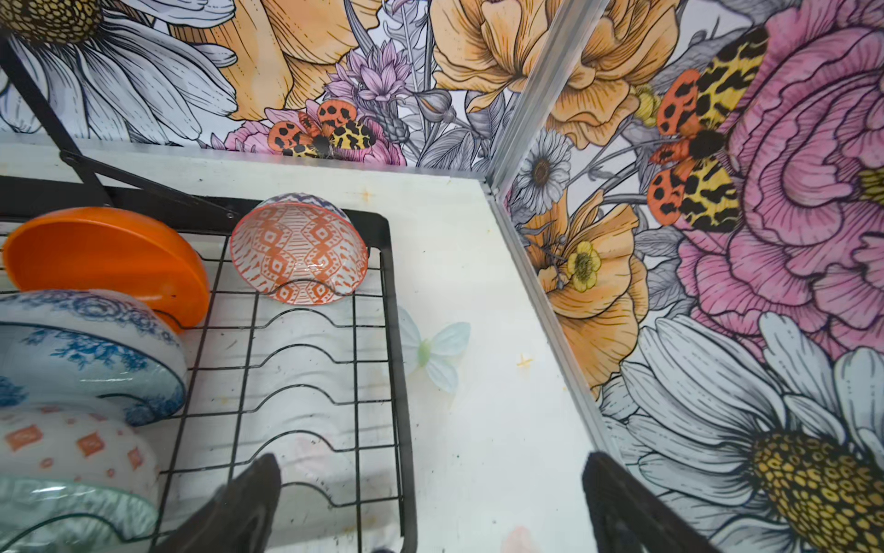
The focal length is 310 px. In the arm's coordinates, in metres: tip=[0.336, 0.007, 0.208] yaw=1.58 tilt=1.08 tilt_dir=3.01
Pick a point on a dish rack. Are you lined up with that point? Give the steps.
Dish rack: pixel (296, 385)
Going straight down, the gripper lands at: (369, 502)
Offset right in the image ≈ -0.074 m
Offset up in the image ≈ 0.081 m
Image right, in the arm's axes = (cos(yaw), sin(yaw)) = (cos(1.58), sin(1.58)) = (-0.009, 1.000)
Image up, in the arm's axes = (-sin(yaw), cos(yaw)) = (-1.000, -0.009)
Move = offset right × image right + offset up × image up = -0.074 × (-0.009, 1.000) + 0.081 × (-1.000, -0.009) = (-0.080, -0.075) m
Target = tip + move = (0.336, 0.007) + (-0.080, -0.075) = (0.256, -0.068) m
Distance to move = √((-0.080)² + (-0.075)²) = 0.110 m
Lined up (within 0.02 m)? 0.110 ≥ 0.02, so no
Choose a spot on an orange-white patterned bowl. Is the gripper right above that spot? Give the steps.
Orange-white patterned bowl: pixel (296, 238)
Going straight down, the gripper lands at: (369, 502)
Offset right in the image ≈ -0.102 m
Offset up in the image ≈ 0.215 m
Image right, in the arm's axes = (cos(yaw), sin(yaw)) = (cos(1.58), sin(1.58)) = (-0.009, 1.000)
Image up, in the arm's axes = (-sin(yaw), cos(yaw)) = (-1.000, -0.009)
Move = offset right × image right + offset up × image up = -0.102 × (-0.009, 1.000) + 0.215 × (-1.000, -0.009) = (-0.214, -0.104) m
Target = tip + move = (0.336, 0.007) + (-0.214, -0.104) = (0.122, -0.097) m
Distance to move = √((-0.214)² + (-0.104)²) = 0.238 m
Lined up (within 0.02 m)? 0.238 ≥ 0.02, so no
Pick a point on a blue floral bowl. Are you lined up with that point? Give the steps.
Blue floral bowl: pixel (99, 365)
Going straight down, the gripper lands at: (369, 502)
Offset right in the image ≈ -0.215 m
Offset up in the image ≈ 0.082 m
Image right, in the arm's axes = (cos(yaw), sin(yaw)) = (cos(1.58), sin(1.58)) = (-0.009, 1.000)
Image up, in the arm's axes = (-sin(yaw), cos(yaw)) = (-1.000, -0.009)
Move = offset right × image right + offset up × image up = -0.215 × (-0.009, 1.000) + 0.082 × (-1.000, -0.009) = (-0.080, -0.216) m
Target = tip + move = (0.336, 0.007) + (-0.080, -0.216) = (0.256, -0.209) m
Distance to move = √((-0.080)² + (-0.216)²) = 0.230 m
Lined up (within 0.02 m)? 0.230 ≥ 0.02, so no
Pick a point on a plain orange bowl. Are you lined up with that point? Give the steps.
Plain orange bowl: pixel (81, 248)
Going straight down, the gripper lands at: (369, 502)
Offset right in the image ≈ -0.241 m
Offset up in the image ≈ 0.152 m
Image right, in the arm's axes = (cos(yaw), sin(yaw)) = (cos(1.58), sin(1.58)) = (-0.009, 1.000)
Image up, in the arm's axes = (-sin(yaw), cos(yaw)) = (-1.000, -0.009)
Move = offset right × image right + offset up × image up = -0.241 × (-0.009, 1.000) + 0.152 × (-1.000, -0.009) = (-0.150, -0.242) m
Target = tip + move = (0.336, 0.007) + (-0.150, -0.242) = (0.186, -0.235) m
Distance to move = √((-0.150)² + (-0.242)²) = 0.285 m
Lined up (within 0.02 m)? 0.285 ≥ 0.02, so no
